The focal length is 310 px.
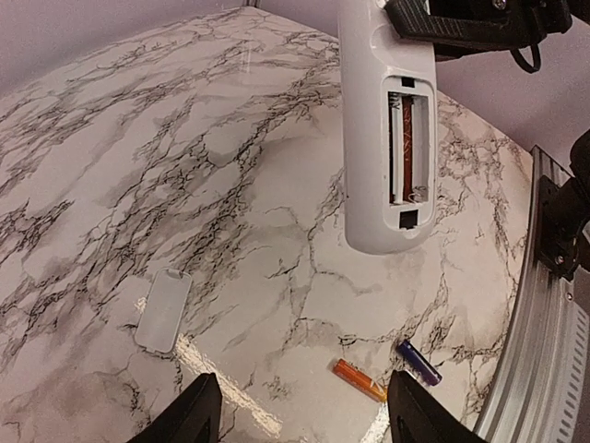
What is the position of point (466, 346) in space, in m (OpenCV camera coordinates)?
(0.138, 0.098, 0.221)

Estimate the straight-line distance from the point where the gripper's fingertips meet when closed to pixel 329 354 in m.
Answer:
0.12

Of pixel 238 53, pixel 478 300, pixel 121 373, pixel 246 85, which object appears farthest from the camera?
pixel 238 53

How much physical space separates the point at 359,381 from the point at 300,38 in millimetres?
565

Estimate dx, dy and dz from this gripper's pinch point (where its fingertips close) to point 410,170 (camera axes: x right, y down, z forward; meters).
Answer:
(0.045, -0.077, 0.030)

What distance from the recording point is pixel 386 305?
9.16 inches

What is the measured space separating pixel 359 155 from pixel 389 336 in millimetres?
155

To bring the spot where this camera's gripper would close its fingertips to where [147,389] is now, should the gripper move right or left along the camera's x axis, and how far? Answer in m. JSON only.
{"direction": "left", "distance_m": 0.099}

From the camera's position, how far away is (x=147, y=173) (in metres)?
0.27

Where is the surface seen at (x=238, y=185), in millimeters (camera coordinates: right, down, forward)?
(-56, -39, 276)

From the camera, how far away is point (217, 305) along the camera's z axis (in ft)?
0.69

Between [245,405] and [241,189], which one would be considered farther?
[241,189]

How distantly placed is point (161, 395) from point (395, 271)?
202 mm

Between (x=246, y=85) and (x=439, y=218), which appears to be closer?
(x=439, y=218)

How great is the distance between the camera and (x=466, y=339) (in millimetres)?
225

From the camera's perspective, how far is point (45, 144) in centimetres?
26.4

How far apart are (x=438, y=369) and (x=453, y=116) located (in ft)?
1.31

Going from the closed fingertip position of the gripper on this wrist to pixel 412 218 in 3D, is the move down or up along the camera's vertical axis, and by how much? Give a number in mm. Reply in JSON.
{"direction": "up", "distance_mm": 57}

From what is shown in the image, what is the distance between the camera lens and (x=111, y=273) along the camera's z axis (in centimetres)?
20.4

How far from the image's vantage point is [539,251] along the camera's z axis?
295 mm

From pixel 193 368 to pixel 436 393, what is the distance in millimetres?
175

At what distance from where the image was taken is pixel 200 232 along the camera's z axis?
0.788ft

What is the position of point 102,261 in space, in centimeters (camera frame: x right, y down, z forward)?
(-15.4, 2.6, 20.8)

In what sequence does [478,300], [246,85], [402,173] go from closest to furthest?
[402,173]
[478,300]
[246,85]

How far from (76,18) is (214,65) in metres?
0.29

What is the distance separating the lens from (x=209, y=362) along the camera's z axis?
0.18m

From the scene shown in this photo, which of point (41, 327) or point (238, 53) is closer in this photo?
point (41, 327)
